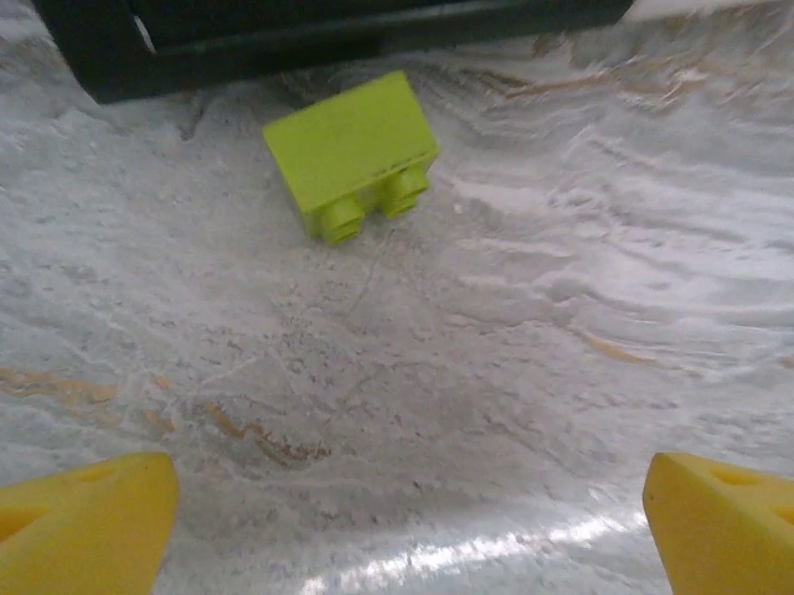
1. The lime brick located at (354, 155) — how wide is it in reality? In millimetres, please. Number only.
31
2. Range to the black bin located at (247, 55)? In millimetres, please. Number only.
100
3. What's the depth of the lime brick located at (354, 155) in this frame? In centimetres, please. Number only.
9.8
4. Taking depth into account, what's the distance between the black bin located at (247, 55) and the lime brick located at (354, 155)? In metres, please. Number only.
0.031
